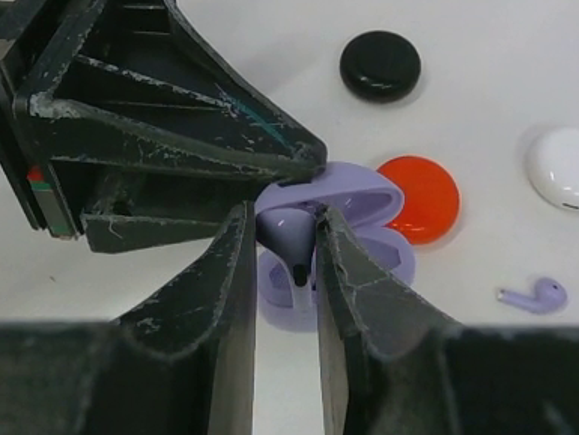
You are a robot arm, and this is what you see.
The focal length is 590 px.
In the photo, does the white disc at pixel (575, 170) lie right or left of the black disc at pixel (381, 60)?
right
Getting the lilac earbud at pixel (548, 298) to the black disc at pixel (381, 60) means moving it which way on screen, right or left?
left
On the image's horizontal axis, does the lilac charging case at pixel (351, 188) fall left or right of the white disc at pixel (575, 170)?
left
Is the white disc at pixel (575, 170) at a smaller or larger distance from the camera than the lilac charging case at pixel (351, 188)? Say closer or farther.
farther
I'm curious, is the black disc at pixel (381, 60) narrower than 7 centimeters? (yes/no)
yes
